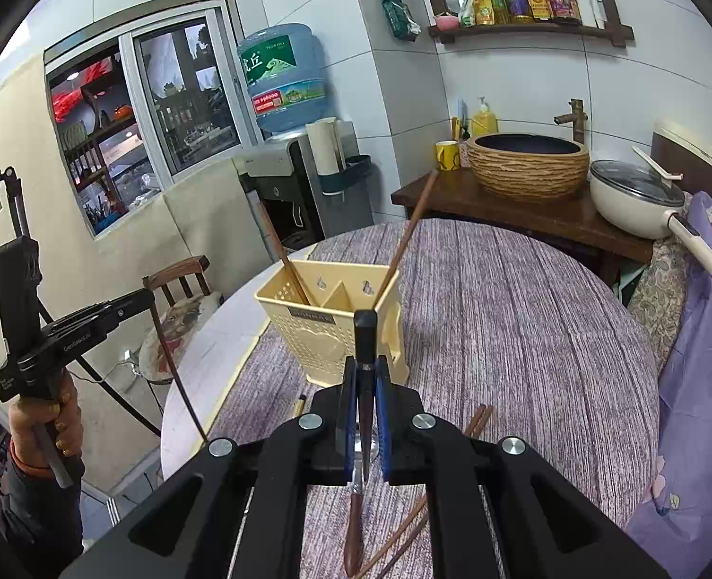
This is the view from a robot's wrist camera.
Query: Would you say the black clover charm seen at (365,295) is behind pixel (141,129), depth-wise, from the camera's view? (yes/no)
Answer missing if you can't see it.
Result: missing
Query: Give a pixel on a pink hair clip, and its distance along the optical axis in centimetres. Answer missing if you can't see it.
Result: missing
Query: How far is pixel (368,77) from me, looking through this camera in centimetres? Digits only.
Result: 74.0
Query: What's the camera depth reading for the holder seen at (331,326) in centimetres? Digits only. Answer missing if you can't see it.
Result: 26.6
